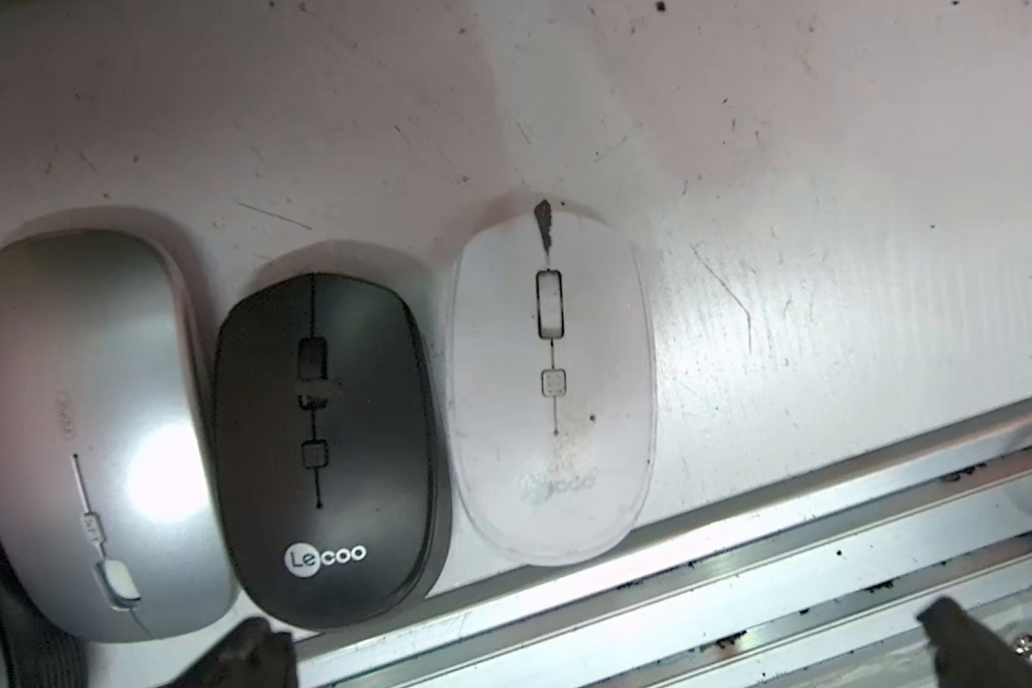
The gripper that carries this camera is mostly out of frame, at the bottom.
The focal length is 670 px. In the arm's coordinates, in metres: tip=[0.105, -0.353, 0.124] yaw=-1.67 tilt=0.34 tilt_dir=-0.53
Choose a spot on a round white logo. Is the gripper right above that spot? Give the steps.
Round white logo: pixel (302, 556)
Spot straight below the gripper: (552, 427)
Gap right in the picture ≈ -0.066 m
Gap up in the picture ≈ -0.031 m
Picture right, in the arm's axes = (cos(yaw), sin(yaw)) = (cos(-1.67), sin(-1.67)) = (-0.099, -0.995)
Picture up, in the arm's axes = (-sin(yaw), cos(yaw)) = (0.995, -0.099)
Move = gap right * picture right + gap up * picture up = -0.066 * (-0.099, -0.995) + (-0.031) * (0.995, -0.099) = (-0.024, 0.069) m
New position = tip + move = (0.105, -0.353) + (-0.024, 0.069) = (0.081, -0.284) m
Length of the move = sqrt((-0.024)^2 + 0.069^2) = 0.073 m
Lined up (within 0.02 m)? 0.073 >= 0.02, so no
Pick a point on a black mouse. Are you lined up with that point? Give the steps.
Black mouse: pixel (329, 460)
Spot straight below the gripper: (552, 427)
Gap right in the picture ≈ -0.058 m
Gap up in the picture ≈ -0.007 m
Picture right, in the arm's axes = (cos(yaw), sin(yaw)) = (cos(-1.67), sin(-1.67)) = (-0.099, -0.995)
Picture up, in the arm's axes = (-sin(yaw), cos(yaw)) = (0.995, -0.099)
Move = gap right * picture right + gap up * picture up = -0.058 * (-0.099, -0.995) + (-0.007) * (0.995, -0.099) = (-0.001, 0.058) m
New position = tip + move = (0.105, -0.353) + (-0.001, 0.058) = (0.104, -0.295) m
Length of the move = sqrt((-0.001)^2 + 0.058^2) = 0.058 m
Lined up (within 0.02 m)? 0.058 >= 0.02, so no
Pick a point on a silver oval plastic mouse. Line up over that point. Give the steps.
Silver oval plastic mouse: pixel (76, 320)
Spot straight below the gripper: (552, 427)
Gap right in the picture ≈ -0.119 m
Gap up in the picture ≈ 0.028 m
Picture right, in the arm's axes = (cos(yaw), sin(yaw)) = (cos(-1.67), sin(-1.67)) = (-0.099, -0.995)
Picture up, in the arm's axes = (-sin(yaw), cos(yaw)) = (0.995, -0.099)
Move = gap right * picture right + gap up * picture up = -0.119 * (-0.099, -0.995) + 0.028 * (0.995, -0.099) = (0.040, 0.116) m
New position = tip + move = (0.105, -0.353) + (0.040, 0.116) = (0.145, -0.237) m
Length of the move = sqrt(0.040^2 + 0.116^2) = 0.123 m
Lined up to begin with (within 0.02 m)? 0.123 >= 0.02, so no
